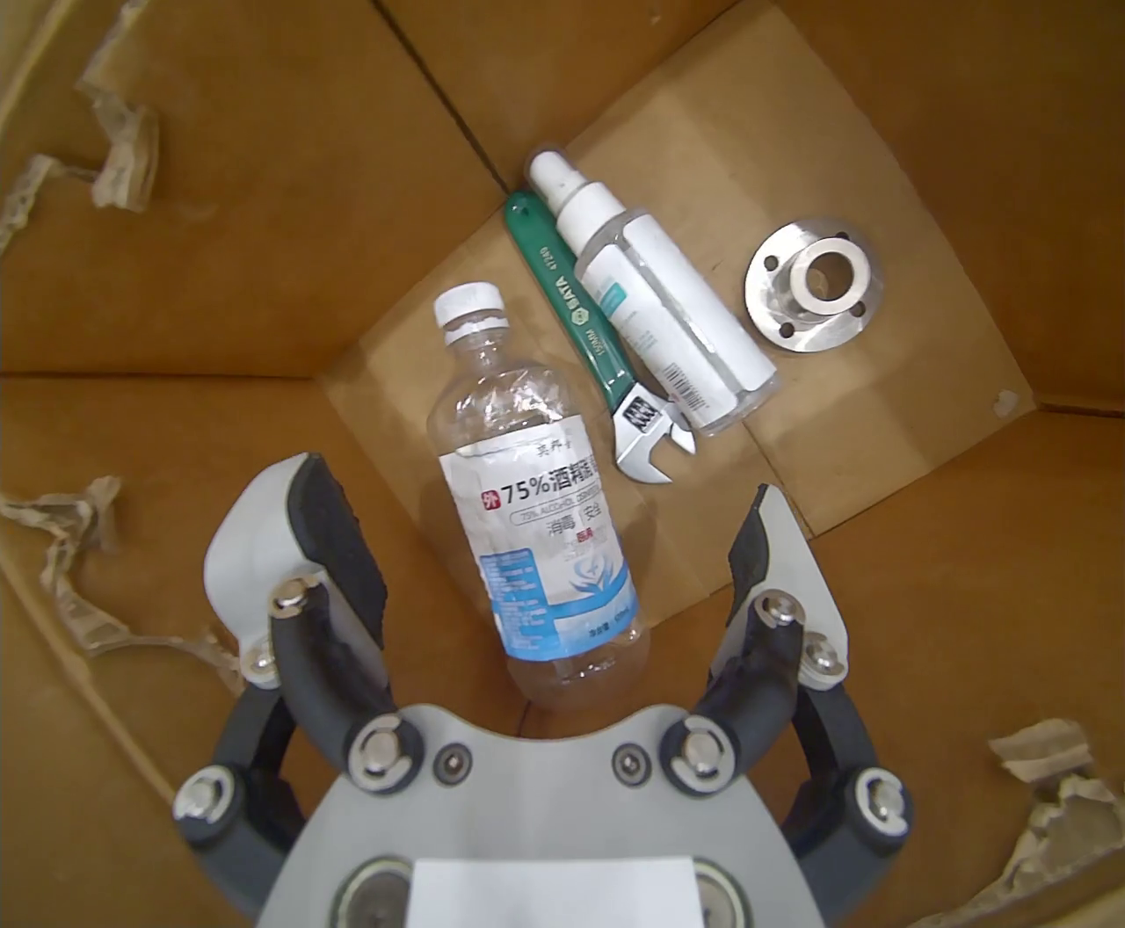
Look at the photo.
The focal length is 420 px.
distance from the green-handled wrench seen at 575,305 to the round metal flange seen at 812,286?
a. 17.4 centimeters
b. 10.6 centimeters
b.
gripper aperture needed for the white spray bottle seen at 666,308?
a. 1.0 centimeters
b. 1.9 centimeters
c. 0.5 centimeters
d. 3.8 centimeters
d.
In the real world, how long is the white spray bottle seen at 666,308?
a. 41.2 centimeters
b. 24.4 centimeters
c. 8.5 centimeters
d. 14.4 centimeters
d.
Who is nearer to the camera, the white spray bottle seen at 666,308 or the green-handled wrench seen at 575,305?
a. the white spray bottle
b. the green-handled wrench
a.
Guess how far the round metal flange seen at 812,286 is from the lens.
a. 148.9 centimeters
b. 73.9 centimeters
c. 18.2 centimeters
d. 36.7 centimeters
c.
